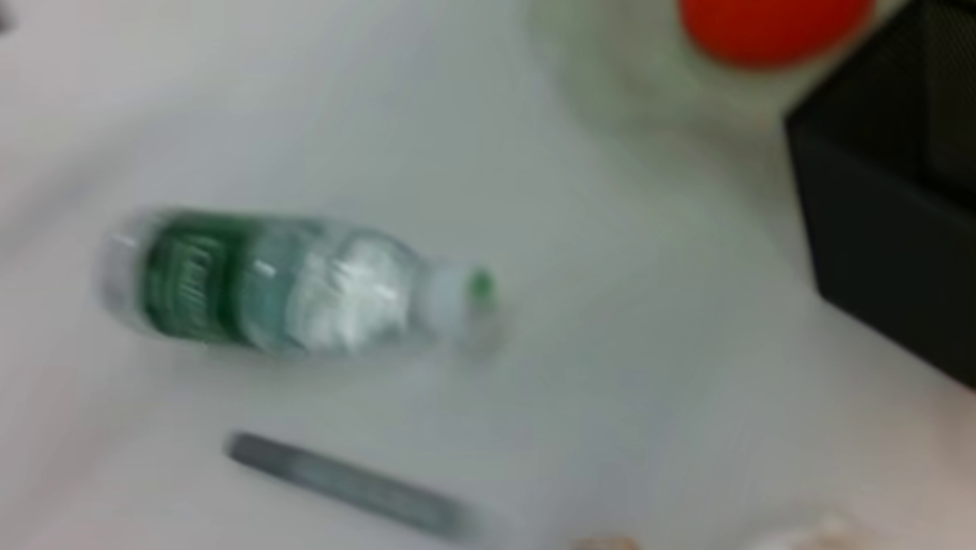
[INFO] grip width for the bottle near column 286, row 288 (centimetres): 5.7
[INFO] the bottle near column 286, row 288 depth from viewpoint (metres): 0.432
